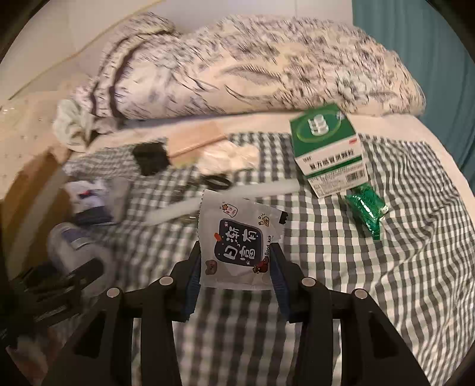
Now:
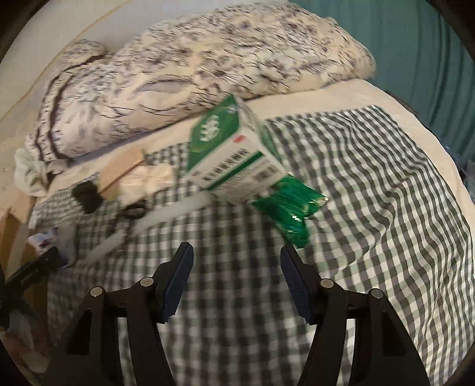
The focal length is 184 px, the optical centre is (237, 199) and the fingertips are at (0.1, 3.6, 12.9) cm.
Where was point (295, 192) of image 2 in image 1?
[373, 196]
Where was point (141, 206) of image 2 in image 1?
[223, 179]
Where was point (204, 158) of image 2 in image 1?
[319, 148]
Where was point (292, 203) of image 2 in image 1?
[372, 204]
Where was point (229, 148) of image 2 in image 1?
[343, 146]
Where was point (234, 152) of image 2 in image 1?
[345, 150]
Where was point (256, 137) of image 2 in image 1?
[359, 144]
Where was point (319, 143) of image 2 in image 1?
[387, 163]
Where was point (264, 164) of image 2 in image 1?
[359, 167]
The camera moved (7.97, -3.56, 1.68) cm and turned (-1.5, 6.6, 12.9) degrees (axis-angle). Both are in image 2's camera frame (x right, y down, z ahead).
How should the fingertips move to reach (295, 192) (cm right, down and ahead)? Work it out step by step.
Match in image 1: (373, 196)
Lens distortion: too large to triangulate
Depth by eye ≈ 17.7 cm
Right of the camera ≈ 5.8 cm
Down from the camera ≈ -0.7 cm
From the fingertips = (right, down, depth) − fingertips = (5.8, -0.7, 17.7) − (0.1, 3.6, 12.9) = (5.7, -4.3, 4.8) cm
Between the fingers? no
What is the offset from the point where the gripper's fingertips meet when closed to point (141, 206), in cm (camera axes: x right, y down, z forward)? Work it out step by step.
Match in image 1: (223, 179)
Lens distortion: too large to triangulate
Depth by eye ≈ 22.9 cm
Right of the camera ≈ -13.4 cm
Down from the camera ≈ 1.0 cm
From the fingertips = (right, down, depth) − fingertips = (-13.4, 1.0, 22.9) − (0.1, 3.6, 12.9) = (-13.5, -2.6, 10.0) cm
Between the fingers? no
